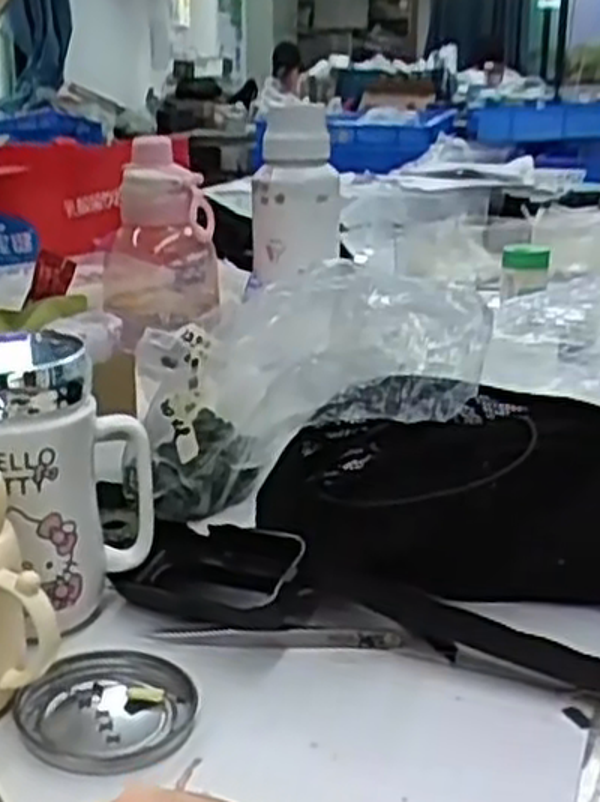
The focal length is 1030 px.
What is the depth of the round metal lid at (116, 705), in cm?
45.7
